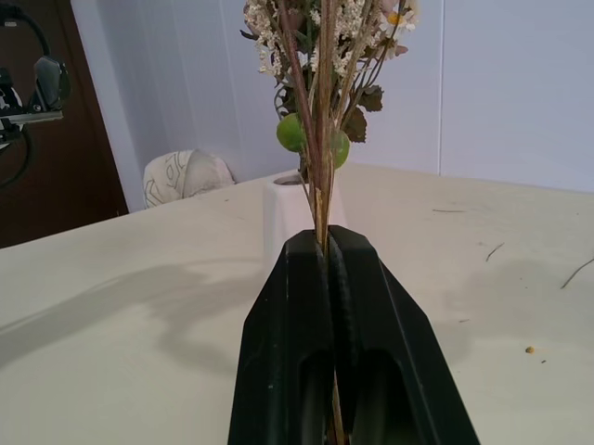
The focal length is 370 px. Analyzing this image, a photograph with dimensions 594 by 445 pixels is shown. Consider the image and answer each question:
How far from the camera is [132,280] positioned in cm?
44.4

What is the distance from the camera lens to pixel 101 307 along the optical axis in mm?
392

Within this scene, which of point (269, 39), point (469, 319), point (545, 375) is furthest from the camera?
point (469, 319)

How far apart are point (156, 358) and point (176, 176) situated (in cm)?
91.3

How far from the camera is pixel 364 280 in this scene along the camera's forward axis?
2.72 inches

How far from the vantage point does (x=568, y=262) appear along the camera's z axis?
0.382 meters

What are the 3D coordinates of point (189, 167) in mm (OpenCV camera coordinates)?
(-314, -167, 1131)

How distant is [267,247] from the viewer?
26.0cm

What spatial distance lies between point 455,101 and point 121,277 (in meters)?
0.634

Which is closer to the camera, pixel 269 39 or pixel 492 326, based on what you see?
pixel 269 39

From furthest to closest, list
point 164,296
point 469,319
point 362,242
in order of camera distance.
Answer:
point 164,296, point 469,319, point 362,242

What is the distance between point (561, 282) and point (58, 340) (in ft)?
1.590

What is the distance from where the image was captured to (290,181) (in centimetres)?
24.5

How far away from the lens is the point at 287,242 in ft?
0.273

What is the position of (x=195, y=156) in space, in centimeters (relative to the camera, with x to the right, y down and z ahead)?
(-30.2, -20.5, 115.1)

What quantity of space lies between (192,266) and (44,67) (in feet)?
0.903

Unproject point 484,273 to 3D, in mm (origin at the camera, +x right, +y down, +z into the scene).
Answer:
(201, 55, 379)

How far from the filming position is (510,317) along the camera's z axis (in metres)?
0.308

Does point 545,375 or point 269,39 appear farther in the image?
point 545,375

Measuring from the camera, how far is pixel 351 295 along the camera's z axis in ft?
0.217

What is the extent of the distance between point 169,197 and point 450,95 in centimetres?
83.9

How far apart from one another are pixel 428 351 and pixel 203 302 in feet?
1.135

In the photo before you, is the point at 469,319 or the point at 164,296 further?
the point at 164,296
